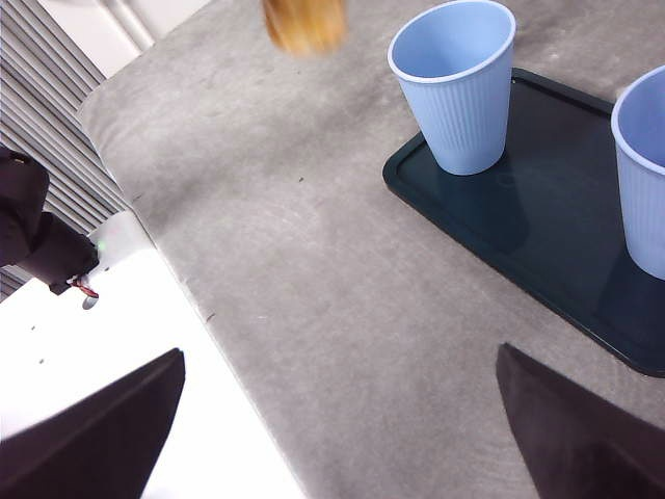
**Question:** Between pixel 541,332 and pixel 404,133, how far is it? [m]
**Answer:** approx. 0.230 m

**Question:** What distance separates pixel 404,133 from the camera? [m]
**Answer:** approx. 0.447 m

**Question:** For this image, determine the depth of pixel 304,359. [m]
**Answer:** approx. 0.351 m

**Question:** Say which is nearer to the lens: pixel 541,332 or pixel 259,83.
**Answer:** pixel 541,332

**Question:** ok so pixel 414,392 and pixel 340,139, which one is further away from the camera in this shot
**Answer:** pixel 340,139

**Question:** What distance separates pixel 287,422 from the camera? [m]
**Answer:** approx. 0.329 m

